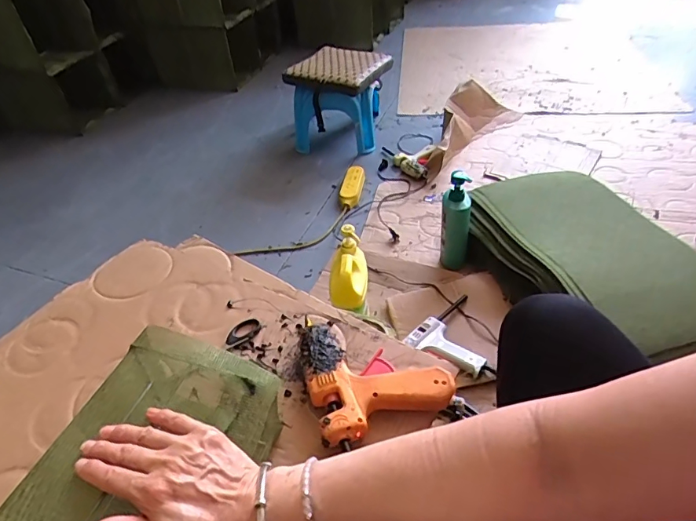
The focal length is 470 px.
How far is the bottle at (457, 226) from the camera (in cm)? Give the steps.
Edges: (458, 170), (453, 270)
Real span ≈ 23.7 cm
Span in pixels = √((458 - 453)² + (270 - 170)²) = 100 px
Depth = focal length × real span / span in pixels = 470 × 23.7 / 100 = 111.4 cm
